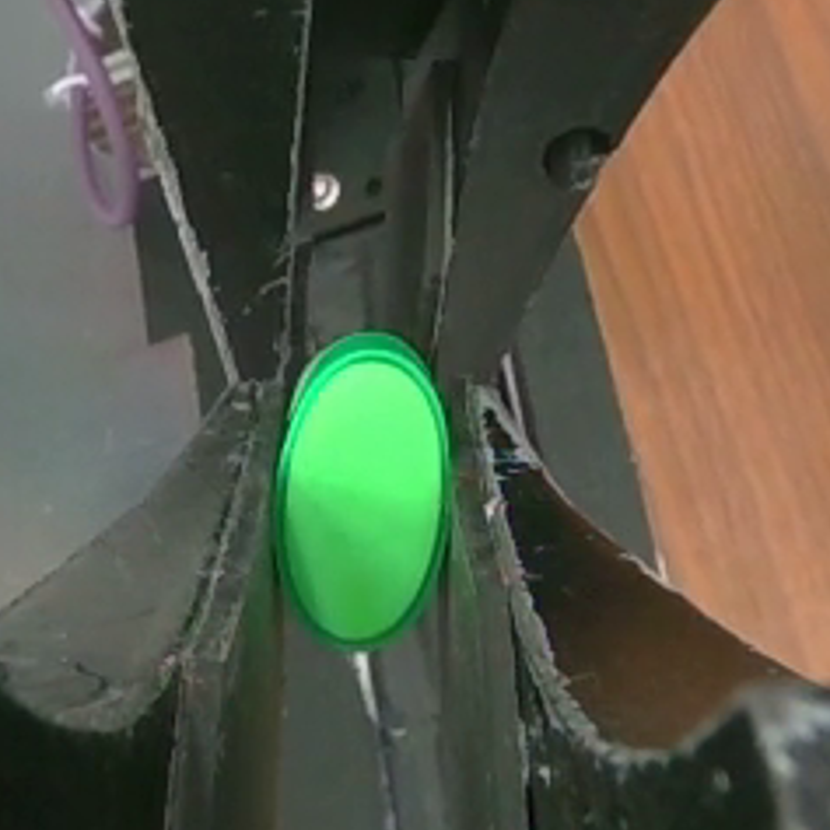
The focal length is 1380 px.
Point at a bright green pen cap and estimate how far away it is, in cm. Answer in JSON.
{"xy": [365, 485], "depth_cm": 11.8}
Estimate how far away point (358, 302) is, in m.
0.481
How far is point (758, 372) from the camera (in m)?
0.418
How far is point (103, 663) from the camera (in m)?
0.075
